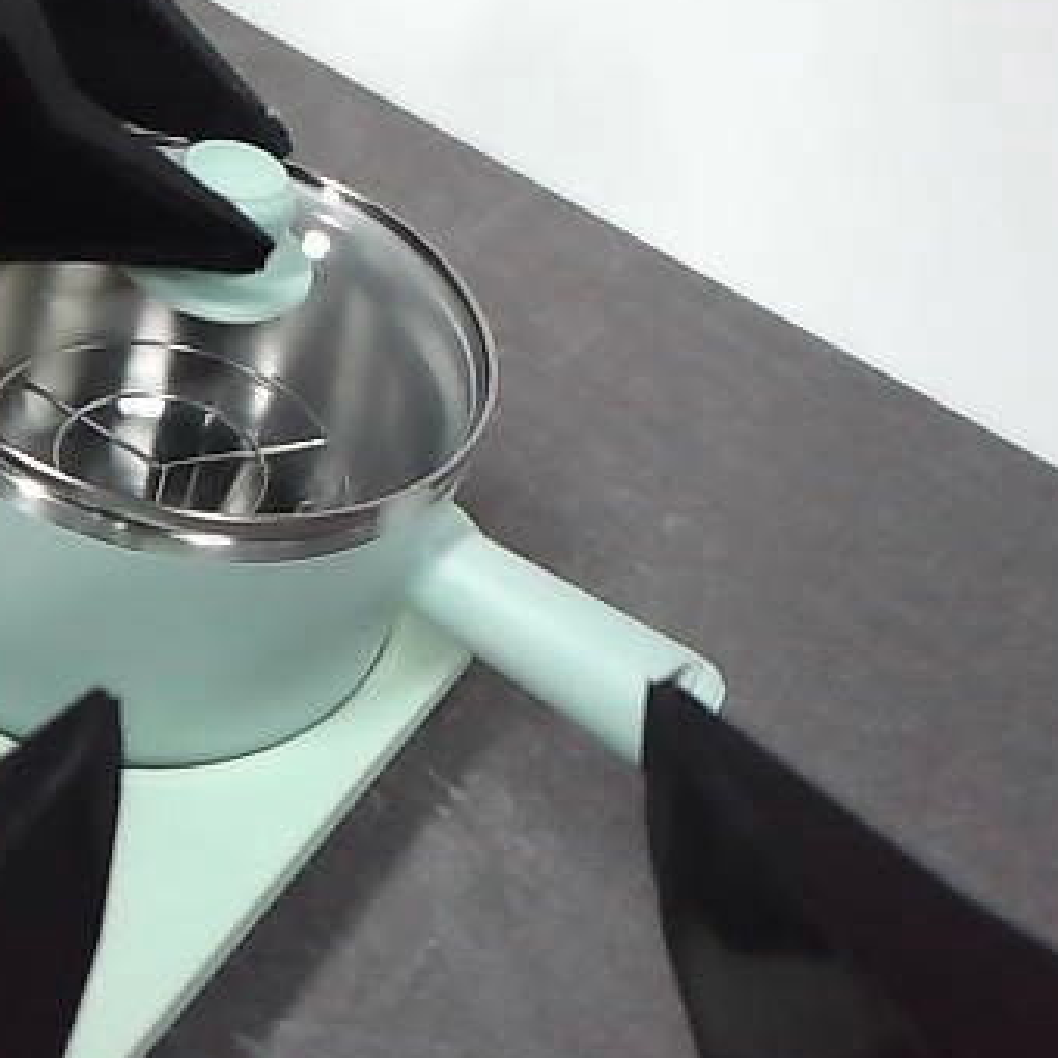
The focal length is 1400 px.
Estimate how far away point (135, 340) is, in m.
0.417
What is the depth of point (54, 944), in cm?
10.2
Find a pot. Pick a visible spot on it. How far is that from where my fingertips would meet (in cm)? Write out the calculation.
Where the fingertips would meet: at (391, 733), depth ≈ 12.3 cm
Pot: at (247, 424), depth ≈ 42.3 cm
Forward = object depth - fingertip depth = 42.3 - 12.3 = 30.0 cm
Right of the fingertips ≈ -4.1 cm
Down from the fingertips ≈ -2.1 cm
Distance = √(forward² + right² + down²) = √(30.0² + (-4.1)² + (-2.1)²) = 30.4 cm
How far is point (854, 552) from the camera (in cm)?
59.8
